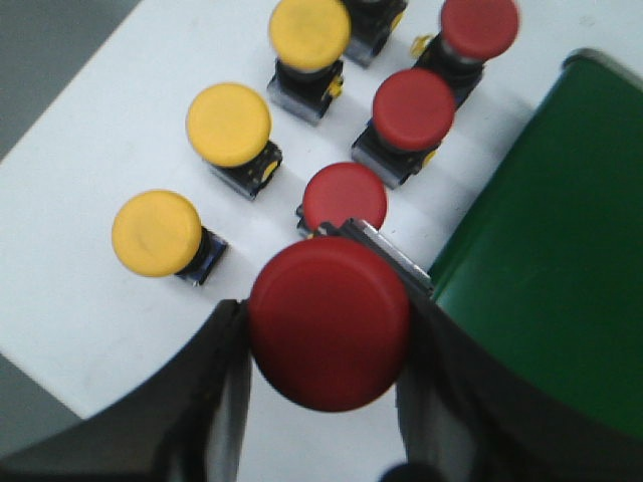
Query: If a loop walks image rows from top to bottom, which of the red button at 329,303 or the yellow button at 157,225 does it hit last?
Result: the red button
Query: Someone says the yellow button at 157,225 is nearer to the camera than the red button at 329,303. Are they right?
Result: no
